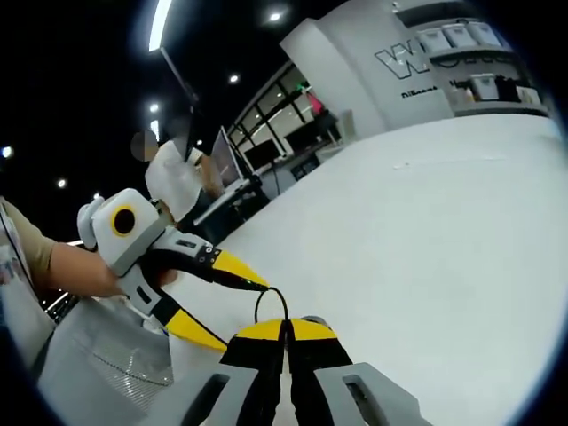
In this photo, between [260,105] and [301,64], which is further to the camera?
[260,105]

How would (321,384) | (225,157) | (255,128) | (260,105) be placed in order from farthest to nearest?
1. (255,128)
2. (260,105)
3. (225,157)
4. (321,384)

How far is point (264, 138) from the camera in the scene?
3.902m

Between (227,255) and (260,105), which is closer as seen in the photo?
(227,255)

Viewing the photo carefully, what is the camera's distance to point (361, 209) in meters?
0.303

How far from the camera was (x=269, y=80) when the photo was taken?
268.7 cm

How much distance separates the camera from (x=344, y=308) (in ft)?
0.529

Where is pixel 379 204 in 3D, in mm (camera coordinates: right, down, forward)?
(156, -35, 285)

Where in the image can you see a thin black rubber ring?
(272, 288)

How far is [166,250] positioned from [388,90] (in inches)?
95.19

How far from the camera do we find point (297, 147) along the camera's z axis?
2.901 meters

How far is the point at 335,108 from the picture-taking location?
1.858 m

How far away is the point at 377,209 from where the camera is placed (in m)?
0.274

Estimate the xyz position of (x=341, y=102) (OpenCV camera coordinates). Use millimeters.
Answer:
(634, -1416, 1761)

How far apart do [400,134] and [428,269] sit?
77.6 cm

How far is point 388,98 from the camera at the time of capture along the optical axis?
60.14 inches

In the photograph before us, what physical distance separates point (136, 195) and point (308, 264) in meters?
0.225

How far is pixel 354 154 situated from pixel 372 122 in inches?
55.37
